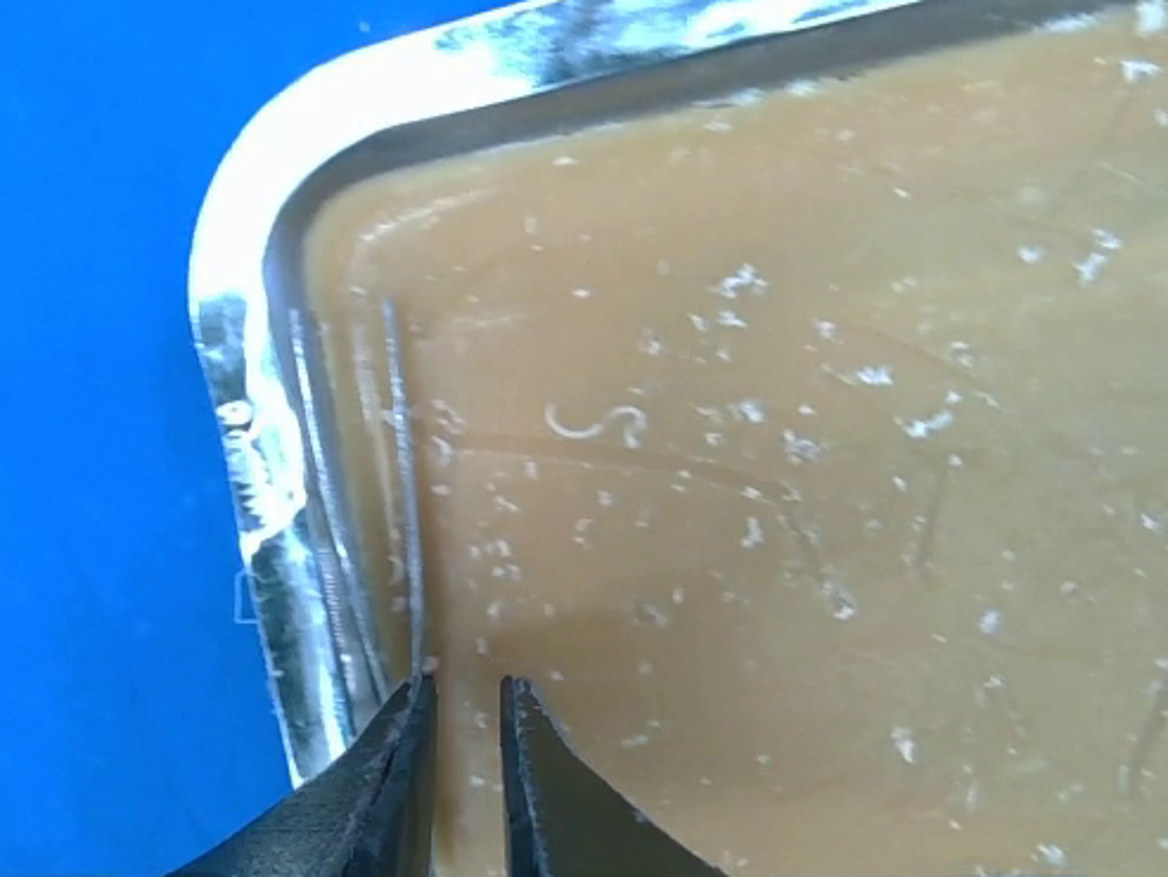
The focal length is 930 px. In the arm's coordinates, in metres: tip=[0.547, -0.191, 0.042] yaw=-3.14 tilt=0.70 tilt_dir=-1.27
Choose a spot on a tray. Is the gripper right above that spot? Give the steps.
Tray: pixel (678, 31)
Where the gripper would land: (493, 662)
Gap right in the picture: about 0.029 m
Gap up in the picture: about 0.098 m
Picture right, in the arm's axes = (cos(yaw), sin(yaw)) = (cos(-3.14), sin(-3.14)) = (-1.000, -0.002)
Picture up, in the arm's axes = (-sin(yaw), cos(yaw)) = (0.002, -1.000)
Move = gap right * picture right + gap up * picture up = 0.029 * (-1.000, -0.002) + 0.098 * (0.002, -1.000) = (-0.029, -0.098) m
Goal = tip + move = (0.547, -0.191) + (-0.029, -0.098) = (0.518, -0.289) m
Length of the move = sqrt((-0.029)^2 + (-0.098)^2) = 0.102 m
Lined up (within 0.02 m)? 0.102 >= 0.02, so no
